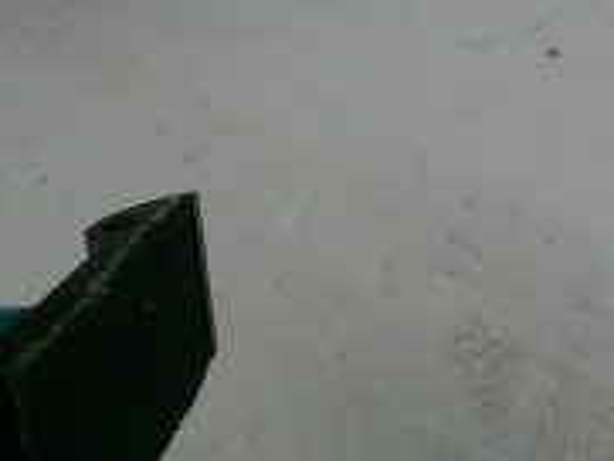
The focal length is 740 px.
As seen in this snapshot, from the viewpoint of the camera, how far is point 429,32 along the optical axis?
23.5 centimetres

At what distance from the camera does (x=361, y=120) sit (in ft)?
0.73

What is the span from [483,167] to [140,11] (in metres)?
0.14

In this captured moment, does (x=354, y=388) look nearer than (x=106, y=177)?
Yes

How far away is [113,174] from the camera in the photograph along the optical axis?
232mm

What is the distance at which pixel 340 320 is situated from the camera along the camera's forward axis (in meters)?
0.19

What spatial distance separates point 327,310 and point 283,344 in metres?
0.01

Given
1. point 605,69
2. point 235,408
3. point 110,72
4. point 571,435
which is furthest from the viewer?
point 110,72

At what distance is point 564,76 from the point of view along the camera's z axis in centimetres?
21.5

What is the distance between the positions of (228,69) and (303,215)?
0.06 m

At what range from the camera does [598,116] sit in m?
0.20

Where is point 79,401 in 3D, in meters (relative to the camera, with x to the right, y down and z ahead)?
(-0.021, 0.016, 0.077)

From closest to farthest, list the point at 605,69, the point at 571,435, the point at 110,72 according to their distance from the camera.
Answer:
the point at 571,435
the point at 605,69
the point at 110,72

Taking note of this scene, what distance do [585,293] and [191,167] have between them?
119mm

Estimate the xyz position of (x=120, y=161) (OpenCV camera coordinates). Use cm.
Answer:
(-5.5, -2.1, 23.4)

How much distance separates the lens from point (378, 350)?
18.5cm

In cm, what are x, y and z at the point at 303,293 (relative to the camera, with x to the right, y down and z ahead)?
(0.0, 1.6, 19.8)

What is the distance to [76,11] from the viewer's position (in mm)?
275

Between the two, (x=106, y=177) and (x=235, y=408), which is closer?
(x=235, y=408)

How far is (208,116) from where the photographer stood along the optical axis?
0.24 metres

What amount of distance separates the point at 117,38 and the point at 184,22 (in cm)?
2.3
